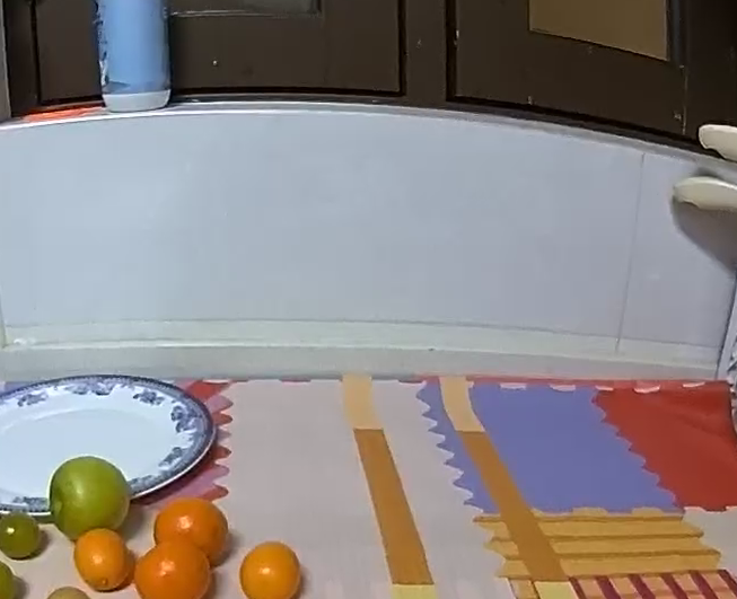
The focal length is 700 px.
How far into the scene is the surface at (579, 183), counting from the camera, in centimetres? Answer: 62.1cm.
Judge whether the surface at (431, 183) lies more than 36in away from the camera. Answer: Nope.
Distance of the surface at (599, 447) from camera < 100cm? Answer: Yep.
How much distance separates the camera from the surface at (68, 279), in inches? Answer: 22.8in.
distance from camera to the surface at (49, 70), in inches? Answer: 23.1in.
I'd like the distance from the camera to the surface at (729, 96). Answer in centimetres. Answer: 68.4cm.
